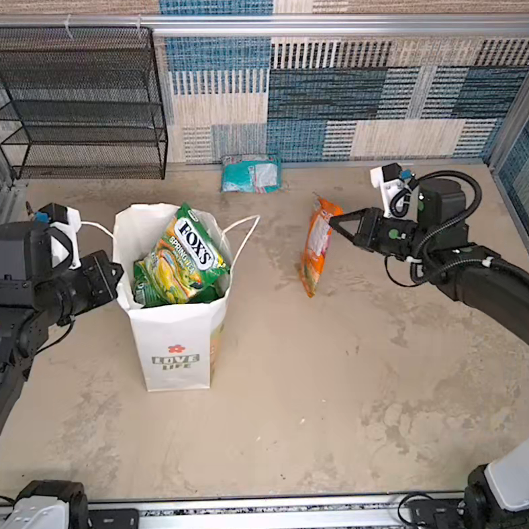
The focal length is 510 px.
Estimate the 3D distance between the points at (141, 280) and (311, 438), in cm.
38.4
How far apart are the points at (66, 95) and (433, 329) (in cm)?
90.2
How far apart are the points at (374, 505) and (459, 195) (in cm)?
49.3
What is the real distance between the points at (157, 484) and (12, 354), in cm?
43.8
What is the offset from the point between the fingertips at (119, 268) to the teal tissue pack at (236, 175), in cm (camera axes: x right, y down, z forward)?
17.5, -17.2, 43.8
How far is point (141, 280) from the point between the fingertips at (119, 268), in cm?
11.8
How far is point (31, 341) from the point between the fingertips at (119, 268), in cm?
24.9
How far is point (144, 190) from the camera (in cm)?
119.4
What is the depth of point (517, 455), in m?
0.604
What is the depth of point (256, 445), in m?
0.840
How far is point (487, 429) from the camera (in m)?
0.850
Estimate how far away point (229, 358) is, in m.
0.935
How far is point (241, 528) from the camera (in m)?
0.767
